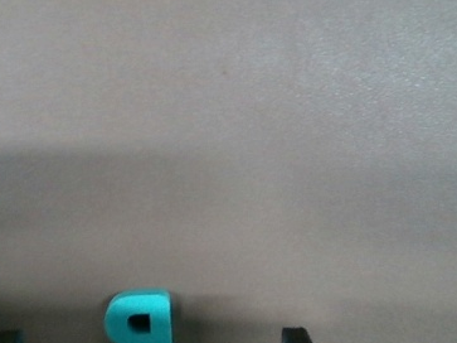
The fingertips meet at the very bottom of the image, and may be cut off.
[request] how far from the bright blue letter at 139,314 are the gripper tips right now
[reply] 2.7 centimetres
